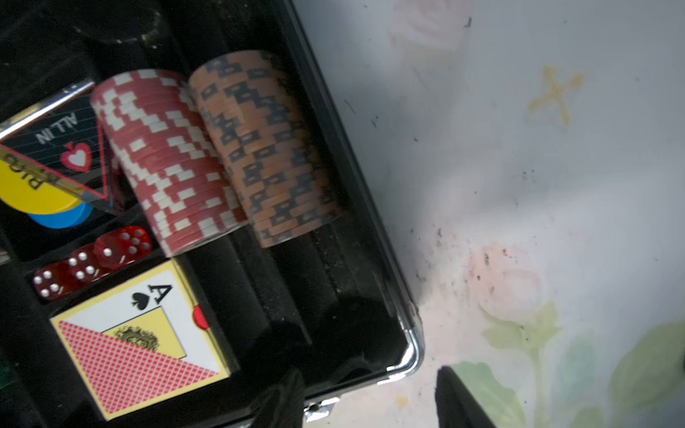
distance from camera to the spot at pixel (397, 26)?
13.8 cm from the camera.
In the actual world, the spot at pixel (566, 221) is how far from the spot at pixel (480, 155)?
It comes to 5.4 cm.
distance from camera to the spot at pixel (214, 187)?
13.2 cm or so.
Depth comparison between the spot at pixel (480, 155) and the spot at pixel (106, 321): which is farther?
The spot at pixel (106, 321) is deeper.
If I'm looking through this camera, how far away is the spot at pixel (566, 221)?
Close to 13.6 cm.
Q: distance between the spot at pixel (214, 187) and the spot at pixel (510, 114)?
Straight line: 14.6 cm.
